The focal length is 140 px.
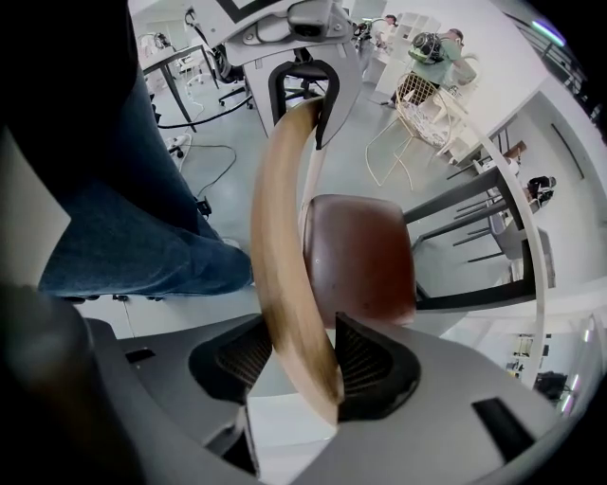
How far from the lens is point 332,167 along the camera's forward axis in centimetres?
97.3

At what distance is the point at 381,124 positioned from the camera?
1.287m

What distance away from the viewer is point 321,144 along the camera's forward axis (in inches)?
5.43

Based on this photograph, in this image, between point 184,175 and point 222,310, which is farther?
point 184,175

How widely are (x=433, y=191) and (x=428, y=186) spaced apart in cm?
8.7

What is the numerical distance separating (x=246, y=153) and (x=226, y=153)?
0.157m

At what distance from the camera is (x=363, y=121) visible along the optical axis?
124.2 cm

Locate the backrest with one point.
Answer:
(285,246)

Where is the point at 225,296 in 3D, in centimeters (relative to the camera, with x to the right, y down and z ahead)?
(-43.2, 29.4, 68.9)

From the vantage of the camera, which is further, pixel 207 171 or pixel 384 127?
pixel 384 127

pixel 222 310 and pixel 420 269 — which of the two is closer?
pixel 222 310

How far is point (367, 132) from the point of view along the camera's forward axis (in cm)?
118.1

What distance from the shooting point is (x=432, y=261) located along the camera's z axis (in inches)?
33.71

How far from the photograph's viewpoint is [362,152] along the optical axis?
1.070m

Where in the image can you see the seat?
(359, 256)

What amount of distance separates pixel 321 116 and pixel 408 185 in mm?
1337

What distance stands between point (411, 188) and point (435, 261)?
0.655 m

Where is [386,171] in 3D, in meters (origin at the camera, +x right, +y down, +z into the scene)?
(0.688, -0.600, 1.039)

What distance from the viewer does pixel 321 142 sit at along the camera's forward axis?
0.445 ft
